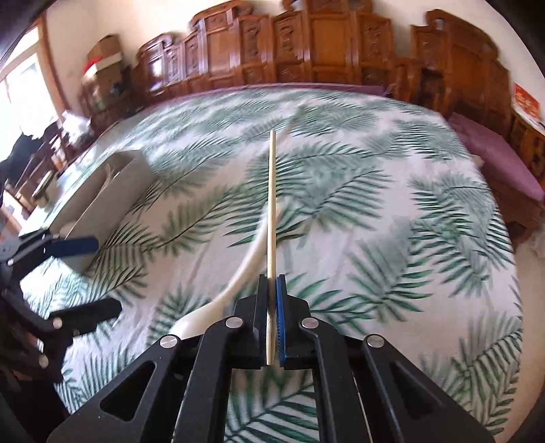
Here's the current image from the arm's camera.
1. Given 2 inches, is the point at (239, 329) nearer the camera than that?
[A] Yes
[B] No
B
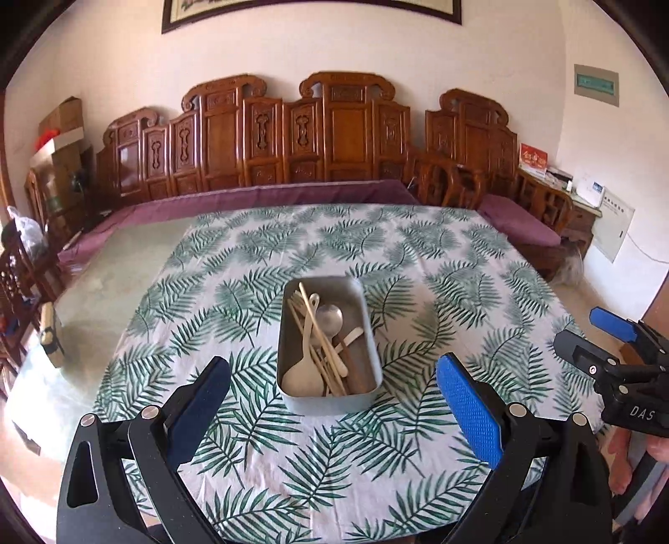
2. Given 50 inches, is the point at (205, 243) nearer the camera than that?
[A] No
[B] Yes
B
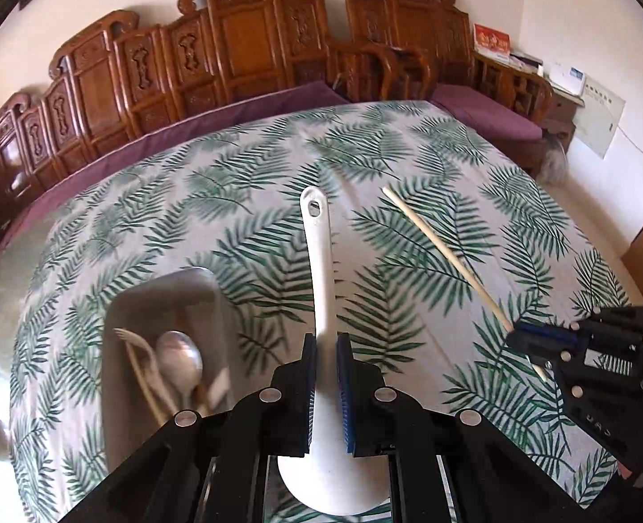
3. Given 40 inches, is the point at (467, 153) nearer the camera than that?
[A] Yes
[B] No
A
